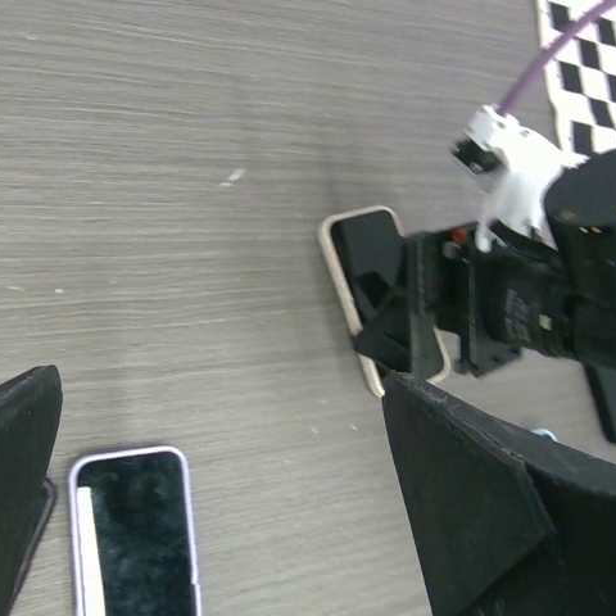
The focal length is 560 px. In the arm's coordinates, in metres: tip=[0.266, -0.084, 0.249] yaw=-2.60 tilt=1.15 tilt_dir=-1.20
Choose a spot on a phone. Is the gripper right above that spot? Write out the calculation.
Phone: pixel (132, 529)
Spot straight below the gripper: (96, 420)
Offset right in the picture: about 0.025 m
Offset up in the picture: about -0.067 m
Picture right, in the arm's axes = (cos(yaw), sin(yaw)) = (cos(-2.60), sin(-2.60)) = (-0.857, -0.516)
Picture up, in the arm's axes = (-sin(yaw), cos(yaw)) = (0.516, -0.857)
Move = offset right * picture right + offset up * picture up = 0.025 * (-0.857, -0.516) + (-0.067) * (0.516, -0.857) = (-0.056, 0.045) m
Goal = tip + move = (0.266, -0.084) + (-0.056, 0.045) = (0.210, -0.039) m
Distance to move = sqrt((-0.056)^2 + 0.045^2) = 0.072 m
Lined up (within 0.02 m)? 0.072 >= 0.02, so no
